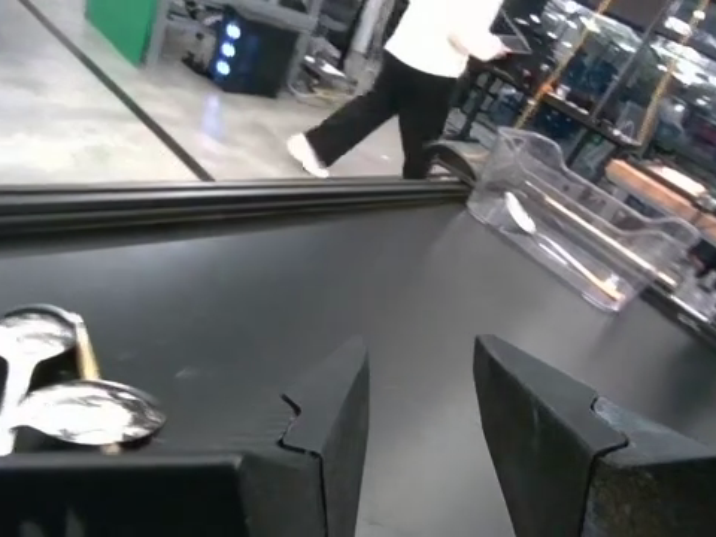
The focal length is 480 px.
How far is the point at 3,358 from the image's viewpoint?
202 mm

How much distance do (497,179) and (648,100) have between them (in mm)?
3590

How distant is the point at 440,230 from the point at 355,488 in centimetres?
46.4

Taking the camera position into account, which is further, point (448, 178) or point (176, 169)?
point (176, 169)

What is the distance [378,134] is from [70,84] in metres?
2.075

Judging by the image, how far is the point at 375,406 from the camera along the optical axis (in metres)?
0.277

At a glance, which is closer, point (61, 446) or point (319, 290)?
point (61, 446)

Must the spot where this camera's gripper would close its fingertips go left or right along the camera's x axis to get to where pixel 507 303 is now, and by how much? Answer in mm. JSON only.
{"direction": "right", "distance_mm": 127}

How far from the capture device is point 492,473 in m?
0.268

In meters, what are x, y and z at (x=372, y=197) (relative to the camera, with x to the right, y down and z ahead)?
(0.016, -0.074, 0.510)

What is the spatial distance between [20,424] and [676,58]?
4333mm

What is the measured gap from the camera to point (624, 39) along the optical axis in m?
3.448

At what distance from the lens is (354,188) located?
485 mm

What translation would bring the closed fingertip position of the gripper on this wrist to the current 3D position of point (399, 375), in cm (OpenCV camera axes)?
(1.2, 4.8, 19.9)

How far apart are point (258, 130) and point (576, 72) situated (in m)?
2.473

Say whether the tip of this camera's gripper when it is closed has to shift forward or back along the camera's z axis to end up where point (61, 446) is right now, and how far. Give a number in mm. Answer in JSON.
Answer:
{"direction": "forward", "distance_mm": 82}

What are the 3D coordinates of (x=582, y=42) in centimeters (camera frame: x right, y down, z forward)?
(169.8, -170.7, 356.6)

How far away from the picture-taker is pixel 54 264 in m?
0.272

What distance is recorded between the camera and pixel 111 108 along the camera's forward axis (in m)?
2.351

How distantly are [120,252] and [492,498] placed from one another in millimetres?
258

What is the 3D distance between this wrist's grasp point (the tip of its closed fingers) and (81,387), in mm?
162

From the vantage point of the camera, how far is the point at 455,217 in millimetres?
584

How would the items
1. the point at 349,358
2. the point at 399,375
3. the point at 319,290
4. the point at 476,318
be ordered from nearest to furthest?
the point at 349,358 < the point at 399,375 < the point at 319,290 < the point at 476,318

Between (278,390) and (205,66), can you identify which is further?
(205,66)

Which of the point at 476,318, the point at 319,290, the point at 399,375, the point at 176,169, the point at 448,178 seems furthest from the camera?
the point at 176,169

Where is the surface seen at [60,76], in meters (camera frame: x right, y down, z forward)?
(-1.445, -0.933, 2.405)

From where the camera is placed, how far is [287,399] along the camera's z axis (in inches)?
2.92
